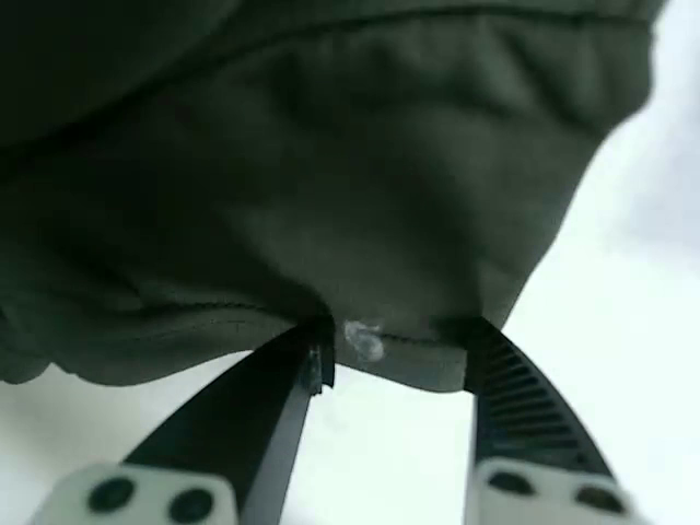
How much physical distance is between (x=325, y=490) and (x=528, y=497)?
5.66 inches

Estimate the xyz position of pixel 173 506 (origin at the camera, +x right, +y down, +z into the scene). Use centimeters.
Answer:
(-2.7, 3.5, 7.1)

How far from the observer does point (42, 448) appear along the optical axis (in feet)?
0.639

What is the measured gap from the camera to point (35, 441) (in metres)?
0.191

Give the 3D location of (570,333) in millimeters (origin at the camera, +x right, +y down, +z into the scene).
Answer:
(56, 19, 131)

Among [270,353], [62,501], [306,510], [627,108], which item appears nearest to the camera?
[62,501]

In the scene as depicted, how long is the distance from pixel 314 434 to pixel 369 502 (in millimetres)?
53

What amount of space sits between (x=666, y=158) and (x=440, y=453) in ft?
0.399

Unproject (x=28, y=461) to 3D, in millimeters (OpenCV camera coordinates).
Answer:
(-137, 82, 202)

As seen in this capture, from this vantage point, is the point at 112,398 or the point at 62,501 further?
the point at 112,398

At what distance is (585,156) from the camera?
0.321 ft

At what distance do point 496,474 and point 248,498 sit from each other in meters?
0.038

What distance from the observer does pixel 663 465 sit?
170mm

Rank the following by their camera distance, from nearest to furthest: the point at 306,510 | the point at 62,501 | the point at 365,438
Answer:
the point at 62,501 < the point at 365,438 < the point at 306,510

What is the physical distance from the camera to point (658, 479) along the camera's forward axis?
176 millimetres

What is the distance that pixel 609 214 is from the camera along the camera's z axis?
4.21 inches

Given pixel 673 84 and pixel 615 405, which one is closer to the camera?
pixel 673 84

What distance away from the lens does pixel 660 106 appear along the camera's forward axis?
0.091 meters

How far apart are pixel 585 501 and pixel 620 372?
79 mm

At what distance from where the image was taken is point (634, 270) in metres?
0.116

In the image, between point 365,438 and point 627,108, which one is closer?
point 627,108

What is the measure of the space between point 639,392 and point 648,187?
72 millimetres

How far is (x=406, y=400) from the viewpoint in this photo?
0.515ft
